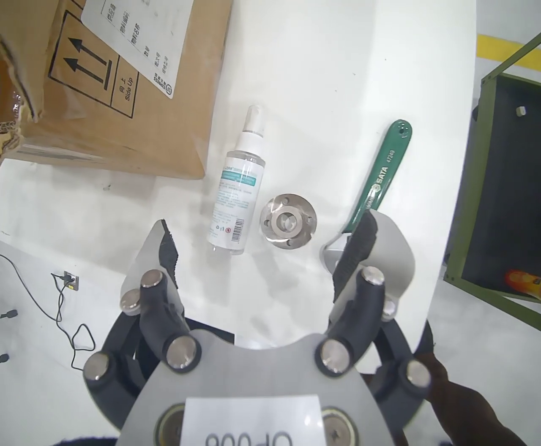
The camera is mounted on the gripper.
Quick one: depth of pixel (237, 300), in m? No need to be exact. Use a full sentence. From where the picture was taken, pixel (237, 300) is about 0.22 m away.
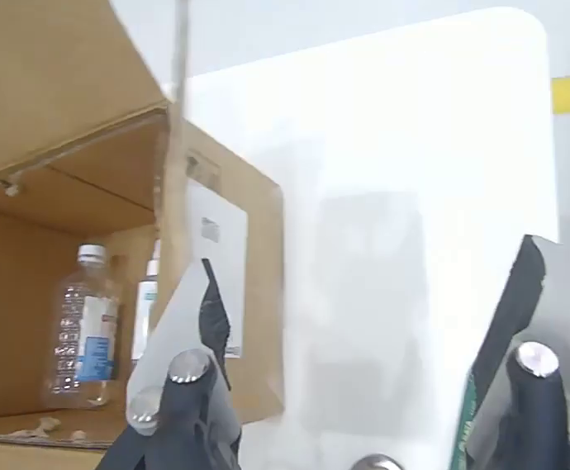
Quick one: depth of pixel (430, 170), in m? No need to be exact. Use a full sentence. From where the picture was taken, pixel (430, 170) is about 0.36 m away.
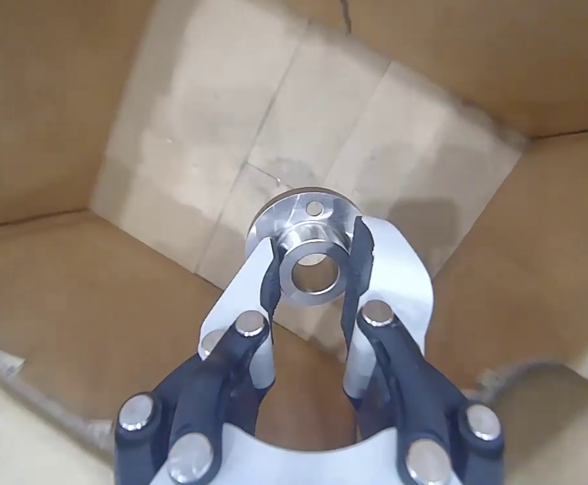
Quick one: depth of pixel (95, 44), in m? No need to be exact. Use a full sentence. From where the picture was taken, pixel (95, 44) is about 0.21 m away.
